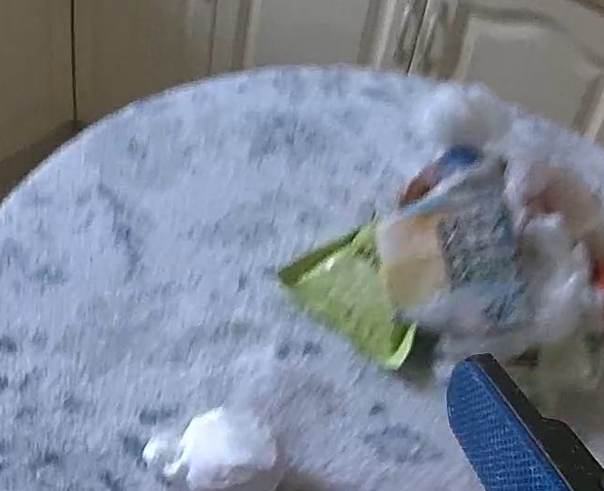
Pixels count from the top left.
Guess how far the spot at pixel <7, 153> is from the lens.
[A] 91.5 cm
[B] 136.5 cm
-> [B]
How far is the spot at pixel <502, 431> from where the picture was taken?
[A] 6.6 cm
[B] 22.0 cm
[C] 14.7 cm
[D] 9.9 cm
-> [D]
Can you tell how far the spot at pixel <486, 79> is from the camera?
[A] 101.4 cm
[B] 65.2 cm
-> [A]
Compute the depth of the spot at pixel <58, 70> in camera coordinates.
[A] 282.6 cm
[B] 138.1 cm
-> [B]
